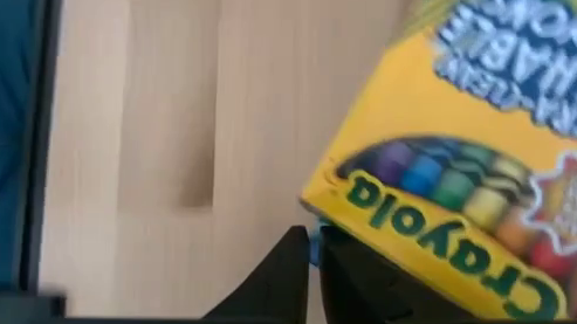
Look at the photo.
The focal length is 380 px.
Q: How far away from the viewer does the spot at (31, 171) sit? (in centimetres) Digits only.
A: 17.8
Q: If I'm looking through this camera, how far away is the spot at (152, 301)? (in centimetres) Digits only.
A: 14.4
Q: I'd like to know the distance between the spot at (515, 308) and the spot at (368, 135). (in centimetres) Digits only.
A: 5.2
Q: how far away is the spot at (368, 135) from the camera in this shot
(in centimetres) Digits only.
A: 10.2
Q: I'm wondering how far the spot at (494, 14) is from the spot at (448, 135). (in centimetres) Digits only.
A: 3.2
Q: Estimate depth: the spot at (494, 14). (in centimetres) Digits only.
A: 9.6
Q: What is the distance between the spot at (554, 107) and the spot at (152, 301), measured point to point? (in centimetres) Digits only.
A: 14.3
